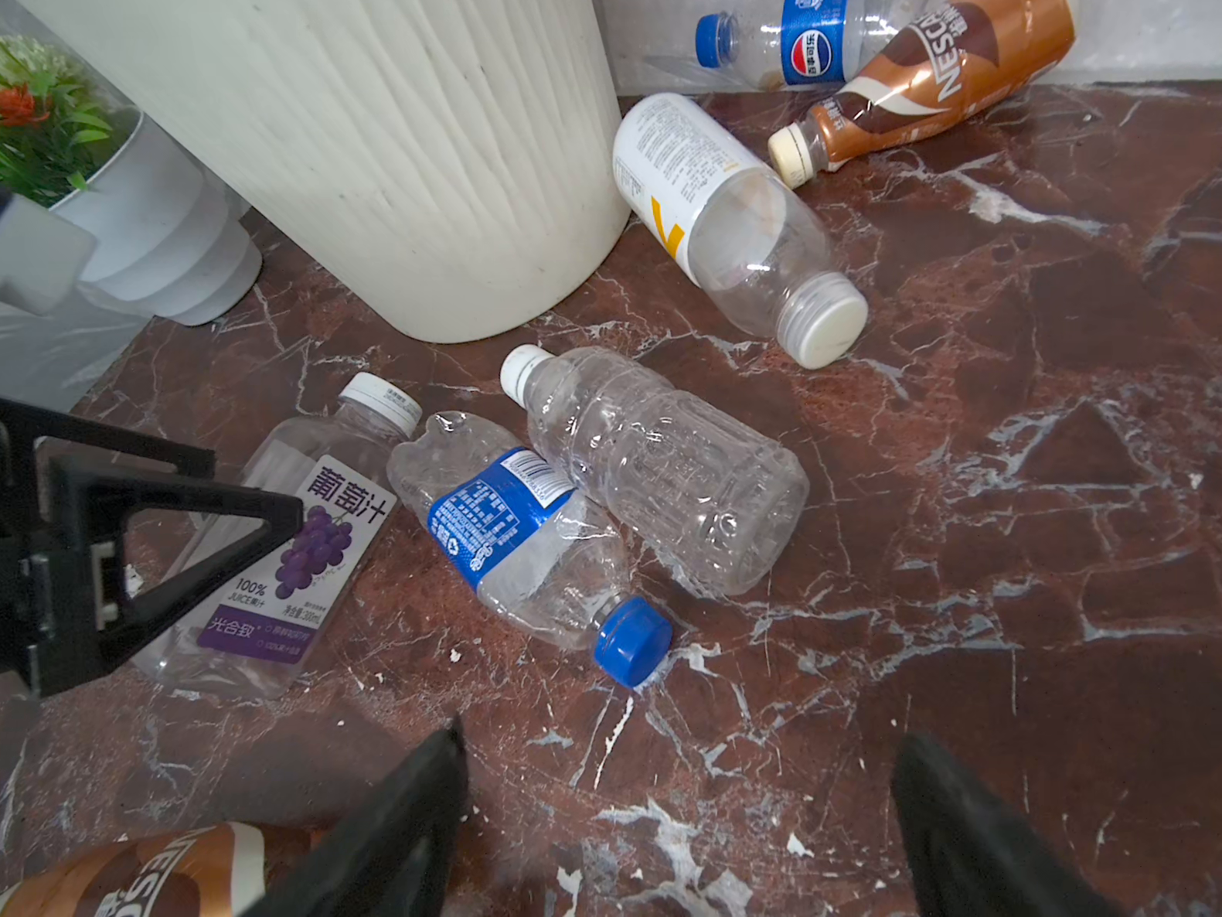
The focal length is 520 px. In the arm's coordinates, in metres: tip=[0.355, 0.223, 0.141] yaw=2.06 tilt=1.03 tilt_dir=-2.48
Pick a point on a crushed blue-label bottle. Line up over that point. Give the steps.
Crushed blue-label bottle: pixel (503, 527)
Spot straight below the gripper: (760, 771)
Gap right in the picture ≈ -0.101 m
Gap up in the picture ≈ 0.090 m
Picture right, in the arm's axes = (cos(yaw), sin(yaw)) = (cos(2.06), sin(2.06)) = (-0.470, 0.883)
Picture up, in the arm's axes = (-sin(yaw), cos(yaw)) = (-0.883, -0.470)
Move = gap right · picture right + gap up · picture up = -0.101 · (-0.470, 0.883) + 0.090 · (-0.883, -0.470) = (-0.032, -0.131) m
Goal = tip + move = (0.355, 0.223) + (-0.032, -0.131) = (0.323, 0.092) m
Distance to move = √((-0.032)² + (-0.131)²) = 0.135 m
Already lined up (within 0.02 m)? 0.135 ≥ 0.02, so no
